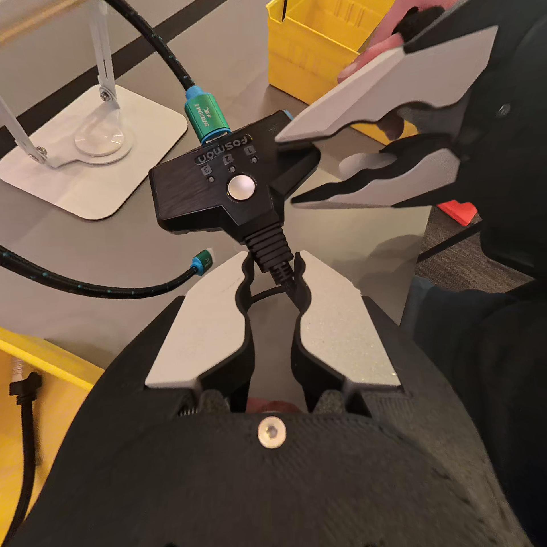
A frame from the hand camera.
Of the spot at pixel [35, 253] and the spot at pixel [487, 261], nearest the camera position is the spot at pixel [35, 253].
Measured from the camera, the black HDMI switch at [213, 189] is 12.4 cm away.
Looking at the spot at pixel [155, 184] and the spot at pixel [255, 102], the one further back is the spot at pixel [255, 102].
Comparing how far the spot at pixel [247, 17] and the spot at pixel [430, 98] are from the camera, the farther is the spot at pixel [247, 17].
